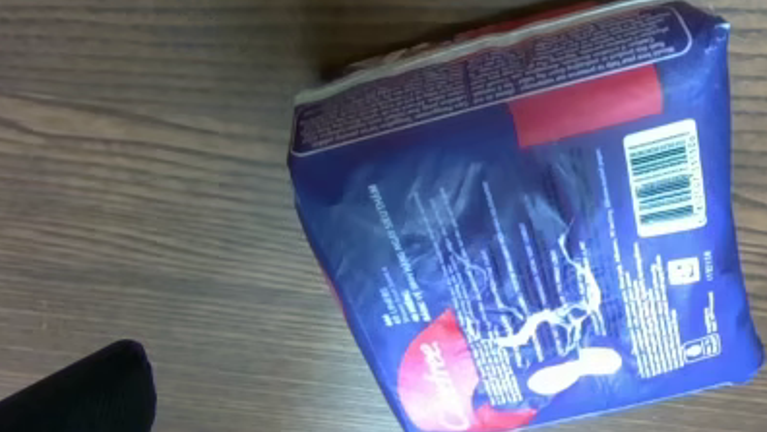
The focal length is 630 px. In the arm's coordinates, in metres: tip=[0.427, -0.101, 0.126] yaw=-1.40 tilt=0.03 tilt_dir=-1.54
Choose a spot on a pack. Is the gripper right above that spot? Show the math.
Pack: at (512, 154)
Spot straight below the gripper: (458, 158)
Offset right in the picture: about 0.013 m
Offset up in the picture: about 0.001 m
Picture right, in the arm's axes = (cos(yaw), sin(yaw)) = (cos(-1.40), sin(-1.40)) = (0.170, -0.985)
Picture up, in the arm's axes = (-sin(yaw), cos(yaw)) = (0.985, 0.170)
Move = offset right * picture right + offset up * picture up = 0.013 * (0.170, -0.985) + 0.001 * (0.985, 0.170) = (0.003, -0.013) m
New position = tip + move = (0.427, -0.101) + (0.003, -0.013) = (0.430, -0.114) m
Length of the move = sqrt(0.003^2 + (-0.013)^2) = 0.013 m
Lined up (within 0.02 m)? 0.013 < 0.02, so yes
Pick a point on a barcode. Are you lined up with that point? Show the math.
Barcode: at (663, 150)
Spot straight below the gripper: (458, 158)
Offset right in the picture: about 0.052 m
Offset up in the picture: about 0.002 m
Picture right, in the arm's axes = (cos(yaw), sin(yaw)) = (cos(-1.40), sin(-1.40)) = (0.170, -0.985)
Picture up, in the arm's axes = (-sin(yaw), cos(yaw)) = (0.985, 0.170)
Move = offset right * picture right + offset up * picture up = 0.052 * (0.170, -0.985) + 0.002 * (0.985, 0.170) = (0.011, -0.051) m
New position = tip + move = (0.427, -0.101) + (0.011, -0.051) = (0.438, -0.152) m
Length of the move = sqrt(0.011^2 + (-0.051)^2) = 0.052 m
Lined up (within 0.02 m)? 0.052 >= 0.02, so no
